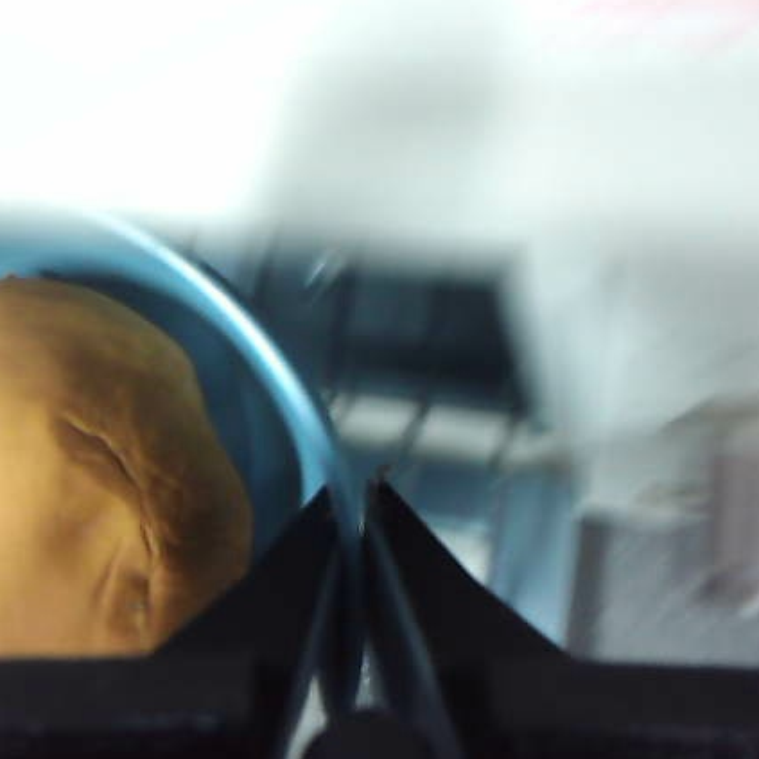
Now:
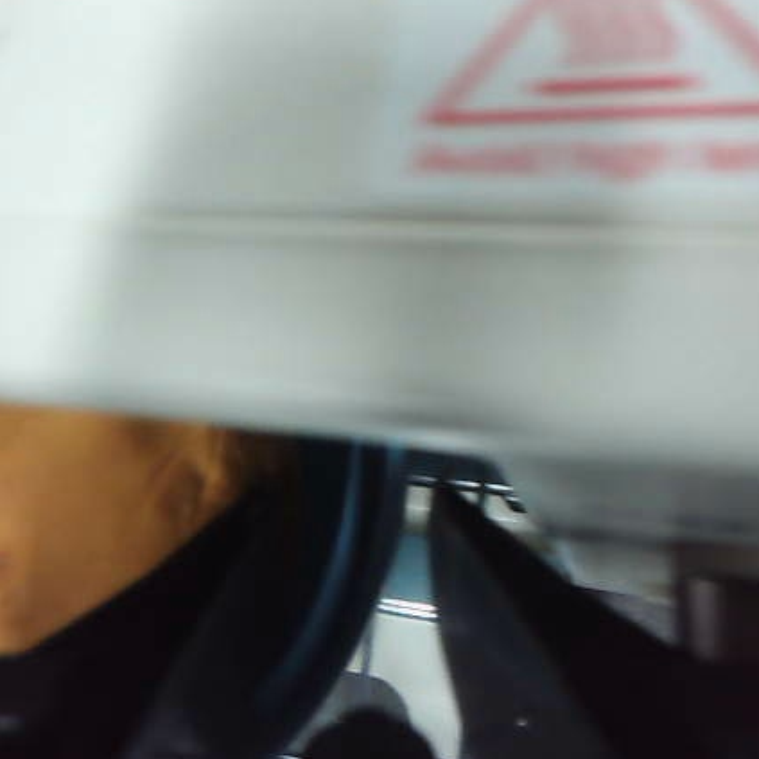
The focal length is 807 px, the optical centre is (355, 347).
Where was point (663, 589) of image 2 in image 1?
[702, 499]
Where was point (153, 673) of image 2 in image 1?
on the gripper
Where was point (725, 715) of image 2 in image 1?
on the gripper
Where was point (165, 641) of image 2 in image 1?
on the gripper
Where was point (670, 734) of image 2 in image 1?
on the gripper
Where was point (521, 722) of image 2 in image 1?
on the gripper
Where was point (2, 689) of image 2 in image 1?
on the gripper
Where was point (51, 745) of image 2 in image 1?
on the gripper
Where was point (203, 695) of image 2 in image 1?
on the gripper
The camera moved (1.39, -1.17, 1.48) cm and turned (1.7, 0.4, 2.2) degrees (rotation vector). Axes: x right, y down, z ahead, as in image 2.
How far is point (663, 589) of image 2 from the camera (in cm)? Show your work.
In image 1: (702, 499)
Lens distortion: small
With the camera's turn undone = (702, 499) rotated by (-1.7, -0.4, -2.2) degrees = (703, 510)
Shift in y = 510 - 589 = -79 px
Pixels from centre = 510 - 347 = 163 px
Depth = (focal length * move down - pixels from centre * move ahead) / shift = (807 * (-1.17) - 163 * 1.48) / (-79) = (-944.19 - 241.24) / (-79) = -1185.43 / (-79) = 15.0 cm
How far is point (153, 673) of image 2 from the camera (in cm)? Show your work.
In image 1: it moves with the camera, so can't triangulate
Estimated depth ≈ 7.9 cm
